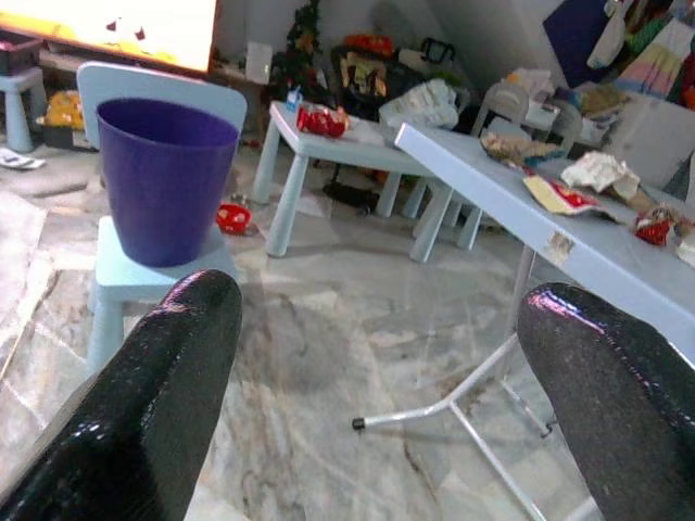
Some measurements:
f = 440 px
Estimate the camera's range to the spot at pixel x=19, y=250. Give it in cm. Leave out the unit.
132.1
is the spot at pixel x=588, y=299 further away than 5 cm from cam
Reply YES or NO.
YES.
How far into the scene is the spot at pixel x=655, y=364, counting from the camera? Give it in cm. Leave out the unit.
6.7
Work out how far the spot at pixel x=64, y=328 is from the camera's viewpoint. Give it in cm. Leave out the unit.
112.2
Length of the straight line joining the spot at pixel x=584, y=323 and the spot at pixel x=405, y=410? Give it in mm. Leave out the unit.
1191
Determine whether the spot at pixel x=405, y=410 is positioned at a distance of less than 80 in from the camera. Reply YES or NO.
YES.
